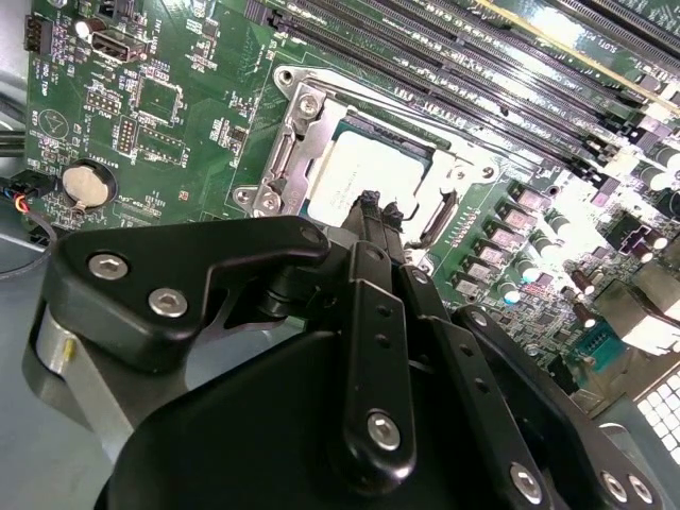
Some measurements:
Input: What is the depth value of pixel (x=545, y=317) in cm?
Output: 22.4 cm
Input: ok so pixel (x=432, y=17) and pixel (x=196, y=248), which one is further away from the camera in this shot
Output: Pixel (x=432, y=17)
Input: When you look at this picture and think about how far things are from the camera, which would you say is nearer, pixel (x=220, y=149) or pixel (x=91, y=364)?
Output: Pixel (x=91, y=364)
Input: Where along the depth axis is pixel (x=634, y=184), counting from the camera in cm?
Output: 18.5 cm
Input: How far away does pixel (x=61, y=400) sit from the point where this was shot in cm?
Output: 7.8 cm
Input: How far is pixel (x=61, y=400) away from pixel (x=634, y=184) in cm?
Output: 22.0 cm
